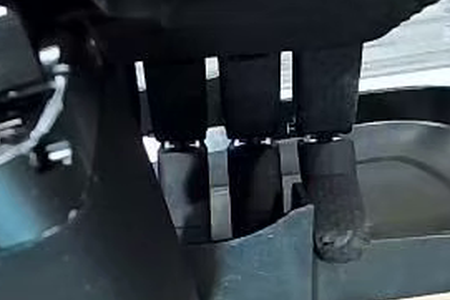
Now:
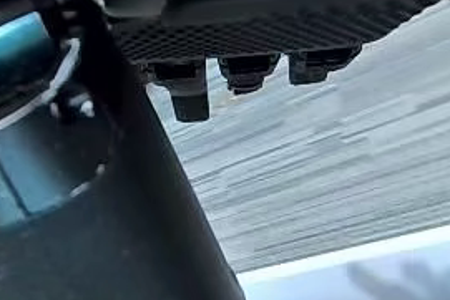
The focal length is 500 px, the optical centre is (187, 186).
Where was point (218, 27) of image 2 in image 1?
on the gripper
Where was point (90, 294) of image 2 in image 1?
on the gripper
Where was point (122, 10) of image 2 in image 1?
on the gripper
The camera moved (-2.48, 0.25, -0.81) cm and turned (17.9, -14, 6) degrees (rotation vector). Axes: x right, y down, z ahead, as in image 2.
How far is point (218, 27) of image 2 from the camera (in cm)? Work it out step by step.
Match in image 1: it moves with the camera, so can't triangulate
Depth by eye ≈ 6.8 cm
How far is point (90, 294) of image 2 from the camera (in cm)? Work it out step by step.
Match in image 1: it moves with the camera, so can't triangulate
Depth by eye ≈ 6.2 cm
